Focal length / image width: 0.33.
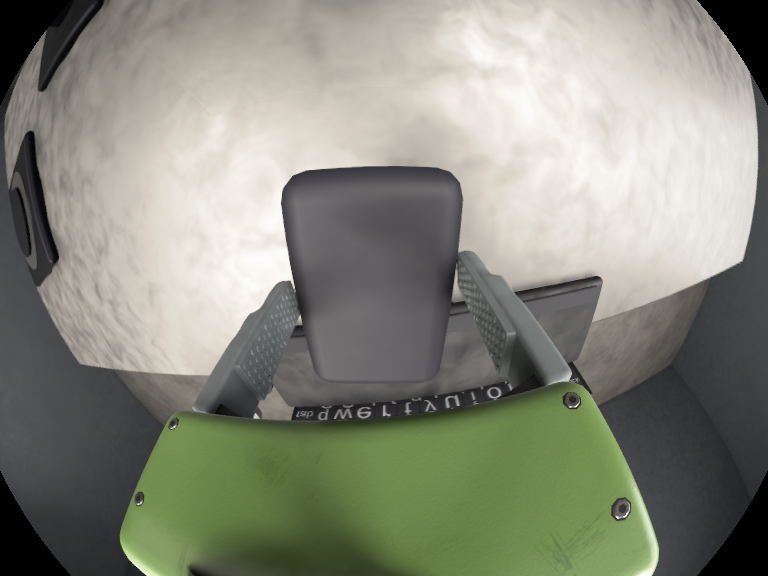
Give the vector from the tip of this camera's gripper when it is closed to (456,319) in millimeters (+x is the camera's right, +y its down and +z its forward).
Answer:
(86, 39, 129)

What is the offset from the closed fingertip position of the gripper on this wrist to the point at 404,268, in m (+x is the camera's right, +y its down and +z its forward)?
(0.016, -0.006, -0.025)

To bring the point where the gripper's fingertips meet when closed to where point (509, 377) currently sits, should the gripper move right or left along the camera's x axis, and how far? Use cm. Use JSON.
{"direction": "right", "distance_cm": 5.2}

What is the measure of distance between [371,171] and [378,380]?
126 millimetres

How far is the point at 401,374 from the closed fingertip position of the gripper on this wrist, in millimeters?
63

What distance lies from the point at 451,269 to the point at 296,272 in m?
0.078

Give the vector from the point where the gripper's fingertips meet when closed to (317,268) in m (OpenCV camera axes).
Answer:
(-0.026, -0.006, -0.025)

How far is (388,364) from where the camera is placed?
0.153m

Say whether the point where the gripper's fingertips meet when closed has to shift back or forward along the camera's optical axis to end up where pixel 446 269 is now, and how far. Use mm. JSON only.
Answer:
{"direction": "back", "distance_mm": 23}

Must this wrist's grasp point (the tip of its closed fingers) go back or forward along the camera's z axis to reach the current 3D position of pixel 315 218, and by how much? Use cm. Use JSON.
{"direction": "back", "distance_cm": 3.7}

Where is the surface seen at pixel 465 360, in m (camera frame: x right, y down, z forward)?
(0.107, 0.095, 0.316)

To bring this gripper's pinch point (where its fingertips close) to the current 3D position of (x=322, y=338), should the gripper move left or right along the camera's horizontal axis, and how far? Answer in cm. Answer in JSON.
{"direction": "left", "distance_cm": 3.0}

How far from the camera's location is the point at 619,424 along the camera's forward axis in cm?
154.7

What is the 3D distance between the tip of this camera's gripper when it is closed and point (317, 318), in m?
0.038

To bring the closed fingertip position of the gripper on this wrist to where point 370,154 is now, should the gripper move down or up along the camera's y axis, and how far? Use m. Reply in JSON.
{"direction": "up", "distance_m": 0.119}

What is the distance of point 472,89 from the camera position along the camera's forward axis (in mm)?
178

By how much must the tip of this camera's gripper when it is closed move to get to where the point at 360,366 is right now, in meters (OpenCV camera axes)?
(-0.009, 0.053, 0.008)

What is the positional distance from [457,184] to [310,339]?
4.58 inches

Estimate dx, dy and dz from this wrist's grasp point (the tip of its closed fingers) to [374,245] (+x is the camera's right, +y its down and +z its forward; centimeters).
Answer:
(0.1, -1.6, -3.0)

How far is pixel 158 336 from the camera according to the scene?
0.331 metres
